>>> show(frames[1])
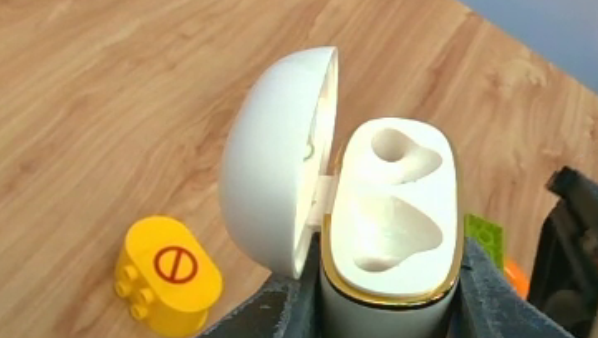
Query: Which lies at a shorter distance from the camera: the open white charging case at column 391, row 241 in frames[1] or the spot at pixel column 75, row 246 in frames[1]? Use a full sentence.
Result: Between the spot at pixel column 75, row 246 in frames[1] and the open white charging case at column 391, row 241 in frames[1], the nearer to the camera turns out to be the open white charging case at column 391, row 241 in frames[1].
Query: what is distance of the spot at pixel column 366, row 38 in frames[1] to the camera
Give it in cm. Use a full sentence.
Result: From the look of it, the spot at pixel column 366, row 38 in frames[1] is 66.5 cm from the camera.
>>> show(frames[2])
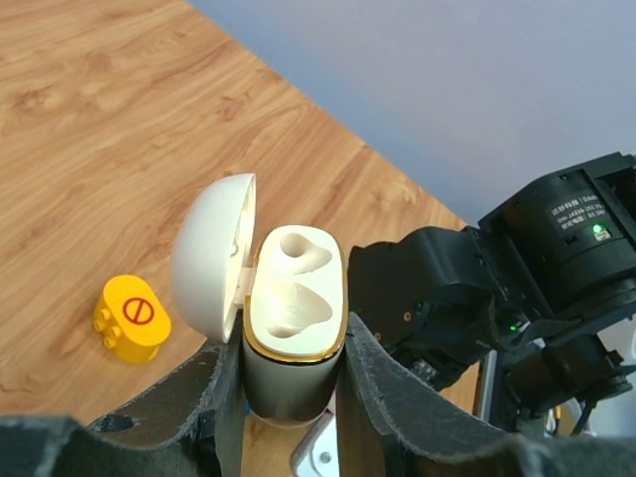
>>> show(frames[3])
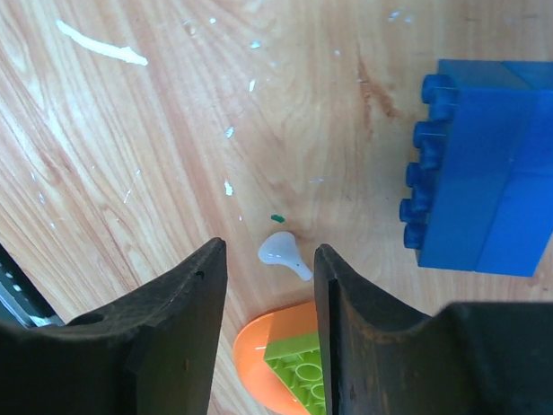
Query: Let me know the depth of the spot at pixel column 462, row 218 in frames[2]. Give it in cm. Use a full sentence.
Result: The distance between the camera and the spot at pixel column 462, row 218 in frames[2] comes out to 87.9 cm.
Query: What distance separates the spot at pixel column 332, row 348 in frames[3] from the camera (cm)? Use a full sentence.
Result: The camera is separated from the spot at pixel column 332, row 348 in frames[3] by 8.8 cm.
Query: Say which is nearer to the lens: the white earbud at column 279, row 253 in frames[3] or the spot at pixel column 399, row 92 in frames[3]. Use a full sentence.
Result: Of the two, the white earbud at column 279, row 253 in frames[3] and the spot at pixel column 399, row 92 in frames[3], the one nearest the camera is the spot at pixel column 399, row 92 in frames[3].
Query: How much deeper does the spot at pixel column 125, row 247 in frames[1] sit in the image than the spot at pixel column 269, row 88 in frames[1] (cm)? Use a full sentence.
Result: From the viewpoint, the spot at pixel column 125, row 247 in frames[1] is farther than the spot at pixel column 269, row 88 in frames[1] by approximately 28.4 cm.
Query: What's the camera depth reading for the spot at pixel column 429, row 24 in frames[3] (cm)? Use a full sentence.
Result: From the lens, the spot at pixel column 429, row 24 in frames[3] is about 12.0 cm away.
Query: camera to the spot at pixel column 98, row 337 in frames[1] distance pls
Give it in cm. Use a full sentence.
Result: The estimated depth of the spot at pixel column 98, row 337 in frames[1] from the camera is 39.8 cm.
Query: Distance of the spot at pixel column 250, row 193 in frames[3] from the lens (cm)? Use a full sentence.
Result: The camera sees the spot at pixel column 250, row 193 in frames[3] at a depth of 16.6 cm.
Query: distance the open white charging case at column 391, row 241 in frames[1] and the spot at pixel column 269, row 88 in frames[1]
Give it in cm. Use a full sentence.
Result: Between the open white charging case at column 391, row 241 in frames[1] and the spot at pixel column 269, row 88 in frames[1], the distance is 3.2 cm.
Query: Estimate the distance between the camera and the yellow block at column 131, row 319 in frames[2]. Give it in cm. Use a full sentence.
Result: The yellow block at column 131, row 319 in frames[2] sits 38.3 cm from the camera.
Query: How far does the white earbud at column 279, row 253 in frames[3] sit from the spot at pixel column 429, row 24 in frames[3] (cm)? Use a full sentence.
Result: The Euclidean distance from the spot at pixel column 429, row 24 in frames[3] to the white earbud at column 279, row 253 in frames[3] measures 10.4 cm.
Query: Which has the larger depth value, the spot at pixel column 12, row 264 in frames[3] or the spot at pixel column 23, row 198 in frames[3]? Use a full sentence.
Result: From the camera's viewpoint, the farther of the spot at pixel column 12, row 264 in frames[3] and the spot at pixel column 23, row 198 in frames[3] is the spot at pixel column 12, row 264 in frames[3].
